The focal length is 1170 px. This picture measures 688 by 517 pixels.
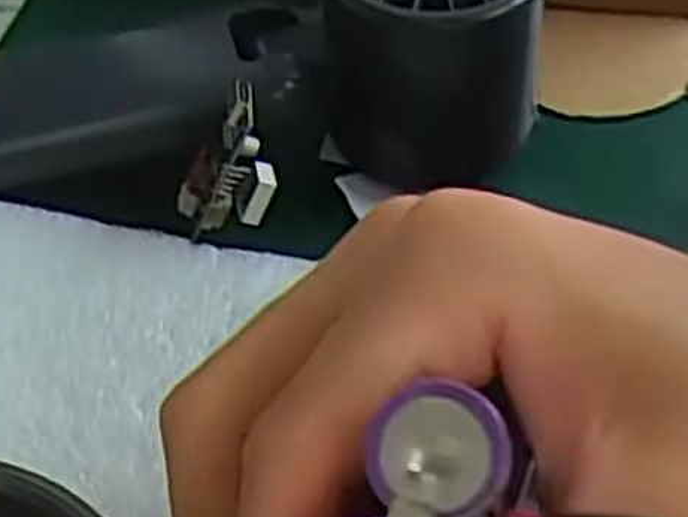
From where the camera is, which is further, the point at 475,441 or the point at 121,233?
the point at 121,233

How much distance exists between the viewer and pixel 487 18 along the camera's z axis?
0.902ft

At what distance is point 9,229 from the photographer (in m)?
0.269

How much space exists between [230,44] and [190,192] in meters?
0.039

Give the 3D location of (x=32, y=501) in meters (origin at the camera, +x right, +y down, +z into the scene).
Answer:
(-0.043, 0.034, 0.161)

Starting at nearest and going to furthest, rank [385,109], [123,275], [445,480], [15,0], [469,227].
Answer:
[445,480] < [469,227] < [123,275] < [385,109] < [15,0]

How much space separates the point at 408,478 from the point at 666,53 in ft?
0.830

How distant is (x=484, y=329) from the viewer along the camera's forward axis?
0.164 m

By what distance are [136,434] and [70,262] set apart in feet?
0.162

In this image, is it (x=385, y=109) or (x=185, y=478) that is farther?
(x=385, y=109)

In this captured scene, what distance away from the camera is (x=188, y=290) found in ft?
0.857

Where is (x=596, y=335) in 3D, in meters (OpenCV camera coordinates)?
(0.035, 0.011, 0.167)

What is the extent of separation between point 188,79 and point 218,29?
0.62 inches

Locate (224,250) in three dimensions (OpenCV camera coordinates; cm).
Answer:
(-2.8, -0.2, 27.1)

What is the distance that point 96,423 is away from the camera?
0.235 m

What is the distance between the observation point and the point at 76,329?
9.82 inches

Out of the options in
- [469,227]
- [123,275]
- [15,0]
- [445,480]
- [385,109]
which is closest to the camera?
[445,480]

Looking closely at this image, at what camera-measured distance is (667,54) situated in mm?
364

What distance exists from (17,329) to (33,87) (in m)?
0.078

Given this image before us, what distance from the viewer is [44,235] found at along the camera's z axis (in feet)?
0.882

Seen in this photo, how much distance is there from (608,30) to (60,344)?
0.693 ft

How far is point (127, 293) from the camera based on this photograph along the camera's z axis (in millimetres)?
257
